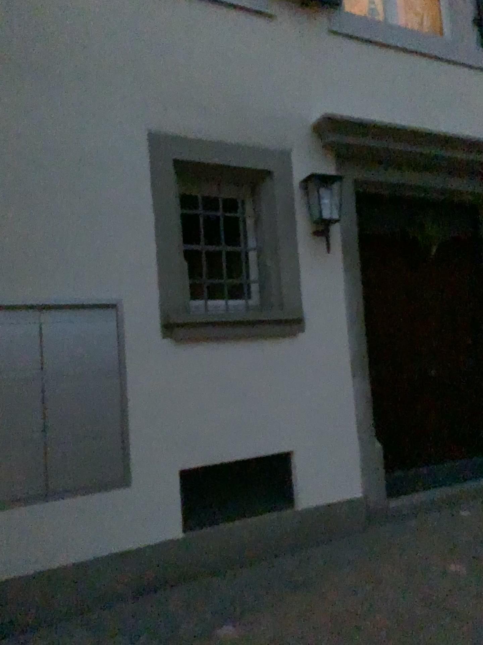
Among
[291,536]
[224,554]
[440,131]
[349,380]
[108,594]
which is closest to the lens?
[108,594]

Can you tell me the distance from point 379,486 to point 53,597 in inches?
86.5

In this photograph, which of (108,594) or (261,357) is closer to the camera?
(108,594)

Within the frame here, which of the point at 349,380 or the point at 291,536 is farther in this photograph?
the point at 349,380

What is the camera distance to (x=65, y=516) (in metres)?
2.74

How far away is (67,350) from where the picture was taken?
2818mm

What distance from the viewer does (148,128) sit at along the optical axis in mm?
3180

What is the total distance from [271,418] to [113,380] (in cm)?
104

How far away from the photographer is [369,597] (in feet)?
8.81

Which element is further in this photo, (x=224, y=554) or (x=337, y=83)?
(x=337, y=83)

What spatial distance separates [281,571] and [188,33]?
328cm

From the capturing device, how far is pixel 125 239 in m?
3.04

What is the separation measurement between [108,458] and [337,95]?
290 cm

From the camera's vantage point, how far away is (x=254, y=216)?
3.64 meters

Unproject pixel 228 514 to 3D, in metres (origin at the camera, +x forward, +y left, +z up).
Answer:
(3.30, 0.07, -1.23)

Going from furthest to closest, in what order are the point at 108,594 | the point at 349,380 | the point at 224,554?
the point at 349,380
the point at 224,554
the point at 108,594

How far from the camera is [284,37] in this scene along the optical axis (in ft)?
12.0

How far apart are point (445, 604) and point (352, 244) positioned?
2.24 meters

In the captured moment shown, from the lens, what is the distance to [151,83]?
3209 millimetres

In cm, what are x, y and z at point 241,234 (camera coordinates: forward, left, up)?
(369, -1, 56)

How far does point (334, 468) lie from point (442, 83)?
316cm

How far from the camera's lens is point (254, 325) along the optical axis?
333 centimetres

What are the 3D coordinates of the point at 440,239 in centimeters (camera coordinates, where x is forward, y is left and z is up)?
(433, -162, 62)
